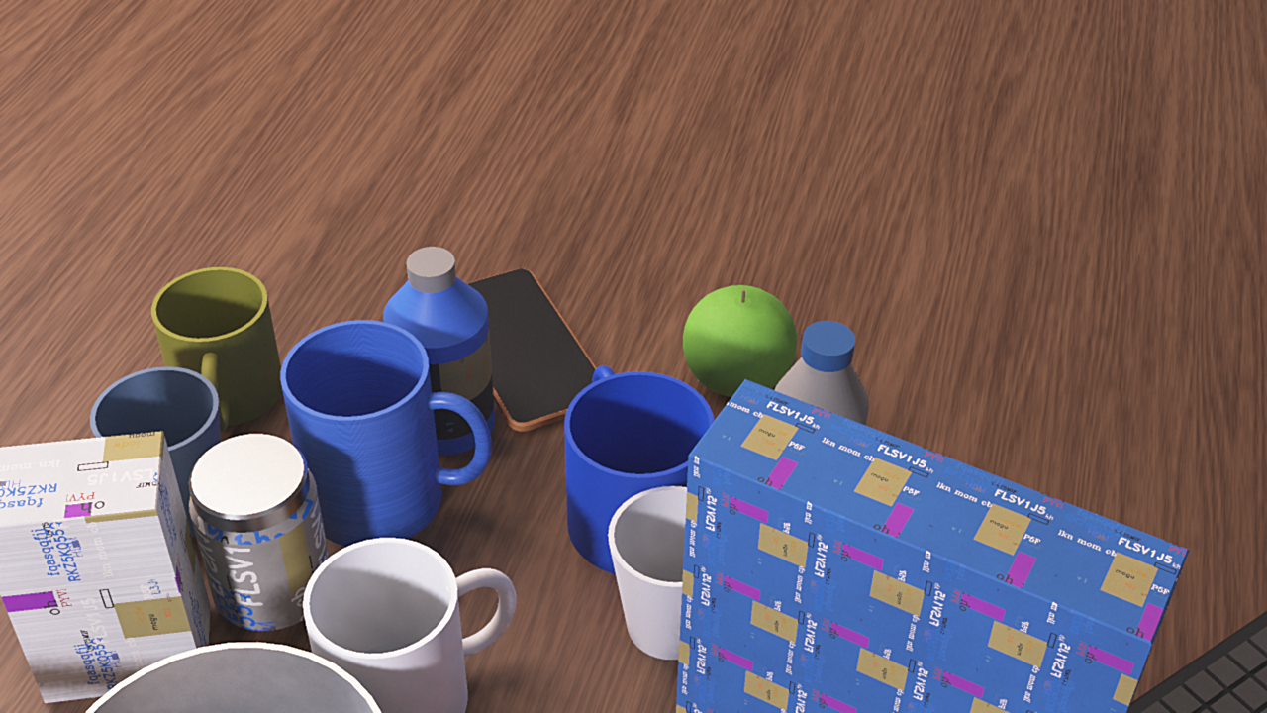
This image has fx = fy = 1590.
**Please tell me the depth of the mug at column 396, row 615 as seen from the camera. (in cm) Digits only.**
92.7

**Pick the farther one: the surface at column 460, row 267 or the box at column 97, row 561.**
surface at column 460, row 267

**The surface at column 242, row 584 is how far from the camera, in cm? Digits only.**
91.9

